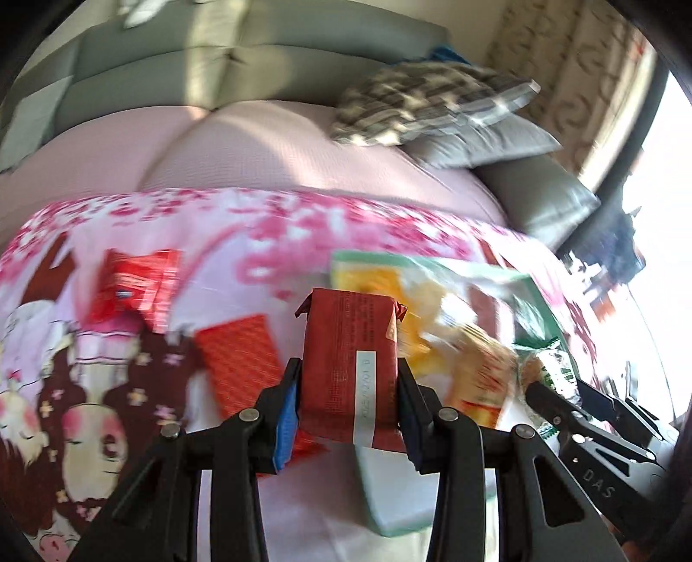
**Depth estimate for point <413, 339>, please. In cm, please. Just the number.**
17.7

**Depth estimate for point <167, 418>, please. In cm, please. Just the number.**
14.3

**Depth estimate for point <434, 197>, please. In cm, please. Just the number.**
42.9

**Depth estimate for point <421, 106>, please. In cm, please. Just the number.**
38.5

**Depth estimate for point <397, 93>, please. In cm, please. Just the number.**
39.3

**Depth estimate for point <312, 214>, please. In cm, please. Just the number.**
30.6

